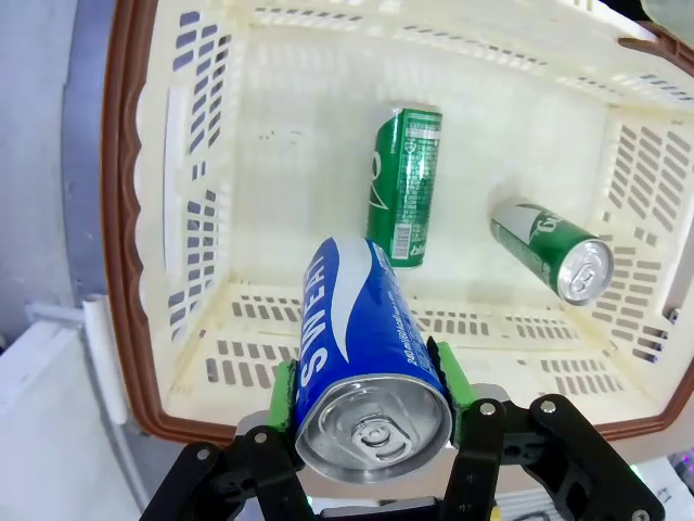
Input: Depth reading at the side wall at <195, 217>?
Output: 9.8 inches
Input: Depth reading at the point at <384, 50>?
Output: 11.9 inches
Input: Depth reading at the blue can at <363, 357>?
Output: 4.7 inches
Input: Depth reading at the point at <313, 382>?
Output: 4.7 inches
